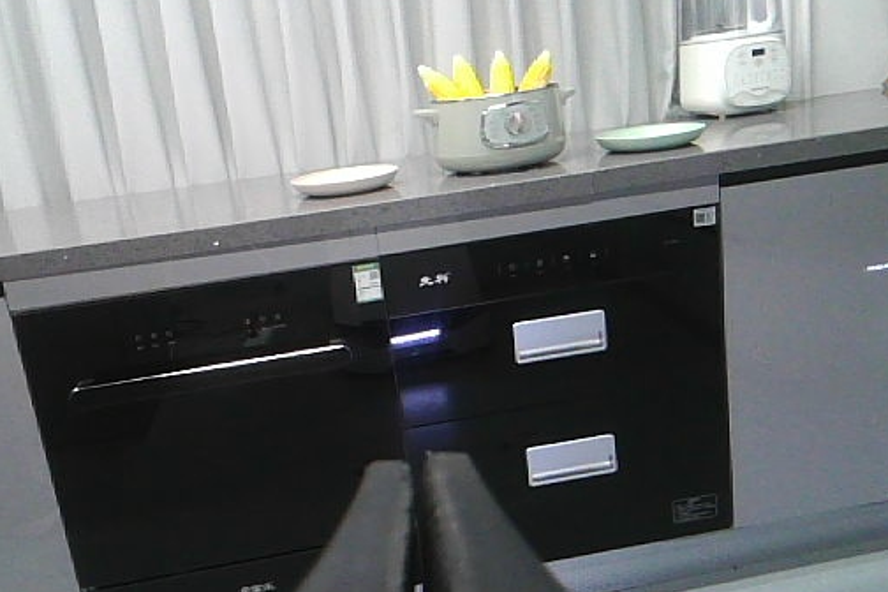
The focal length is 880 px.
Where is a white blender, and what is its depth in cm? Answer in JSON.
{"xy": [732, 29], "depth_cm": 194.3}
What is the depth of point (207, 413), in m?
1.465
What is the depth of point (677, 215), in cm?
150.0
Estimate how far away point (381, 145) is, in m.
2.043
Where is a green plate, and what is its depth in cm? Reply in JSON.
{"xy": [651, 136], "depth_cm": 162.1}
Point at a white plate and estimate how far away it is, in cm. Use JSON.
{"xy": [342, 180], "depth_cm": 161.3}
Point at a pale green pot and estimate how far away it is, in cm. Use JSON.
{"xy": [497, 129], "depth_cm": 150.3}
